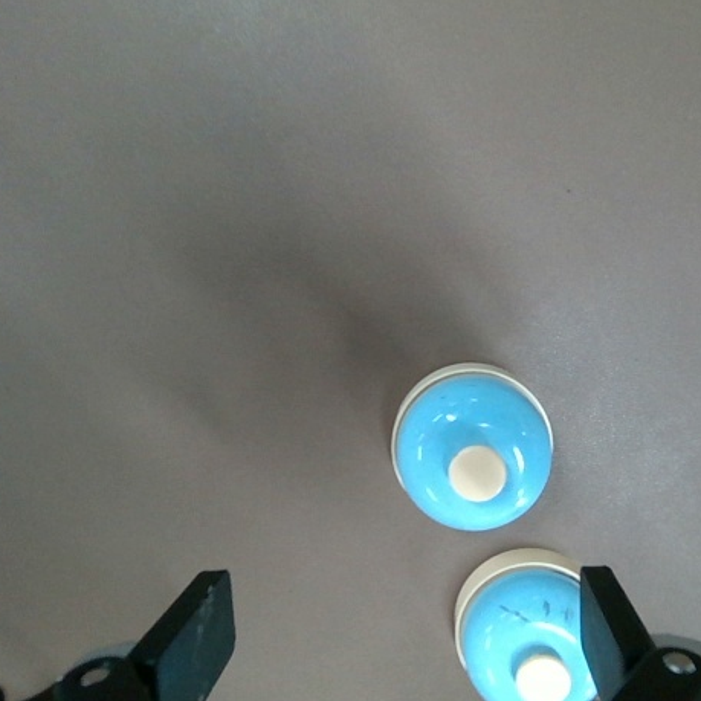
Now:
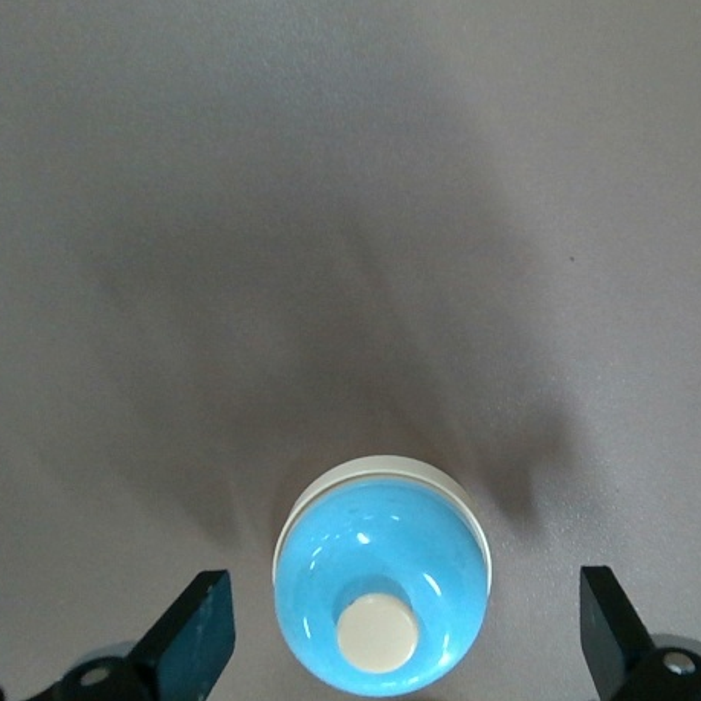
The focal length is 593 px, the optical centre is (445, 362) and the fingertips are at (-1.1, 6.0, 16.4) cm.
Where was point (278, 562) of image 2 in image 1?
[396, 447]
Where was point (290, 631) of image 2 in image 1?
[414, 491]
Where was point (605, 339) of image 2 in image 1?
[605, 246]
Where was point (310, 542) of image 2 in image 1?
[417, 425]
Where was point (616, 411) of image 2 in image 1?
[624, 299]
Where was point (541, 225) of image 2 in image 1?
[540, 169]
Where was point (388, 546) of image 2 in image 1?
[471, 417]
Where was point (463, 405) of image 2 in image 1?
[507, 315]
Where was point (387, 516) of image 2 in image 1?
[467, 400]
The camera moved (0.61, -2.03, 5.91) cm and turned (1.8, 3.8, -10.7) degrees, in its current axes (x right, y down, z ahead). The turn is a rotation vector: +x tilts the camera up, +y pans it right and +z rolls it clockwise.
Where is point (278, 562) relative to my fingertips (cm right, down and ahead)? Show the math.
Match in image 1: (396, 447)
Lens distortion: small
With the camera's turn undone = (396, 447) rotated by (-1.8, -3.8, 10.7) degrees = (339, 452)
Disparity in y = 452 - 562 = -110 px
Pixels from centre = 452 - 362 = 90 px
Depth = (focal length × move down - pixels from centre × move ahead) / disparity = (593 × (-2.03) - 90 × 5.91) / (-110) = (-1203.79 - 531.9) / (-110) = -1735.69 / (-110) = 15.8 cm
Right of the camera = (x - centre x) × depth / focal length = (278 - 445) × 15.8 / 593 = -4.4 cm
Down from the camera = (y - centre y) × depth / focal length = (562 - 362) × 15.8 / 593 = 5.3 cm
Offset = (right, down, depth) - fingertips = (-4.4, 5.3, 15.8) - (-1.1, 6.0, 16.4) = (-3.3, -0.7, -0.6) cm
Would the fingertips close on that exact spot? maybe
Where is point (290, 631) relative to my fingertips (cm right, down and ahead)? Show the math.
Match in image 1: (414, 491)
Lens distortion: small
With the camera's turn undone = (414, 491) rotated by (-1.8, -3.8, 10.7) degrees = (349, 500)
Disparity in y = 500 - 631 = -131 px
Pixels from centre = 500 - 362 = 138 px
Depth = (focal length × move down - pixels from centre × move ahead) / disparity = (593 × (-2.03) - 138 × 5.91) / (-131) = (-1203.79 - 815.58) / (-131) = -2019.37 / (-131) = 15.4 cm
Right of the camera = (x - centre x) × depth / focal length = (290 - 445) × 15.4 / 593 = -4.0 cm
Down from the camera = (y - centre y) × depth / focal length = (631 - 362) × 15.4 / 593 = 7.0 cm
Offset = (right, down, depth) - fingertips = (-4.0, 7.0, 15.4) - (-1.1, 6.0, 16.4) = (-2.9, 1.0, -1.0) cm
Would the fingertips close on that exact spot? maybe
